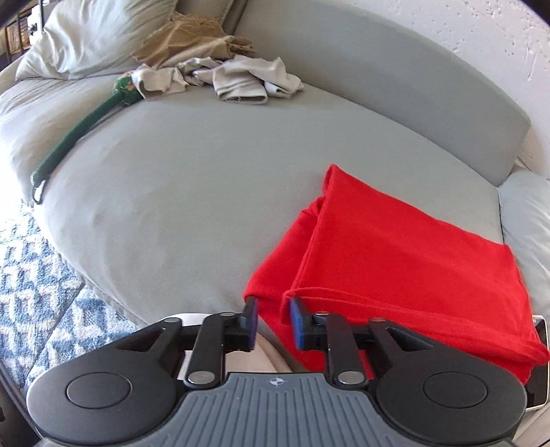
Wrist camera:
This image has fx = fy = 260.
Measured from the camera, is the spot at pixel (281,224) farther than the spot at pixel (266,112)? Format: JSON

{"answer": false}

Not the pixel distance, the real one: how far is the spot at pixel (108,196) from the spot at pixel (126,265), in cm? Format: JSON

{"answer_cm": 8.9}

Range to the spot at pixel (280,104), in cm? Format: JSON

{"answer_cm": 43.5}

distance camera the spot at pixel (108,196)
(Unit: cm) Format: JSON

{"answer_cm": 23.4}

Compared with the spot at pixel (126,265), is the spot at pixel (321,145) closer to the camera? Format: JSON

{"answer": false}

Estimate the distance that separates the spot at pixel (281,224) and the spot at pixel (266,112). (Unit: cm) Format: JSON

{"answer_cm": 25.3}

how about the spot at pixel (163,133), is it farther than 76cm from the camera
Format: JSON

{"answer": false}

